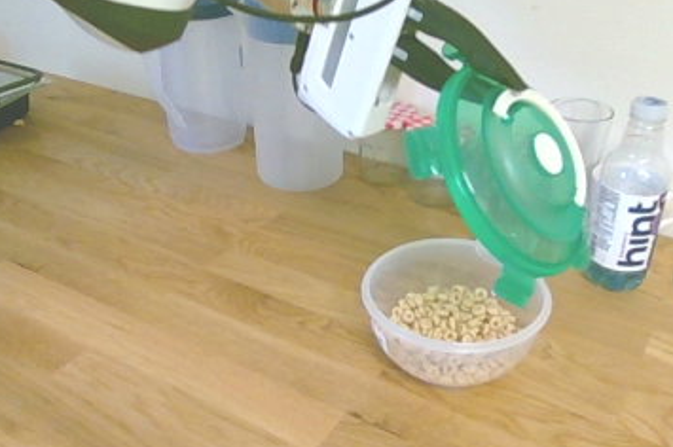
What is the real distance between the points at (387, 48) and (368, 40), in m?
0.016
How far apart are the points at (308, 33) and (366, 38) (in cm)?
7.2
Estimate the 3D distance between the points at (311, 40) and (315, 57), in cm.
1.3
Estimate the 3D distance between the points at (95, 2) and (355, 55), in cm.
18.6
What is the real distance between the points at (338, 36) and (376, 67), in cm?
4.2
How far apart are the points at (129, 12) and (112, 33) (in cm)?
2.0
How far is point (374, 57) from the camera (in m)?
0.543
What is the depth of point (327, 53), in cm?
57.4
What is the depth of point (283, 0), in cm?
55.4
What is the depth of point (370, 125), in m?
0.585
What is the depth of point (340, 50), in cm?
56.2
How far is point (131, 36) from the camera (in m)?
0.519
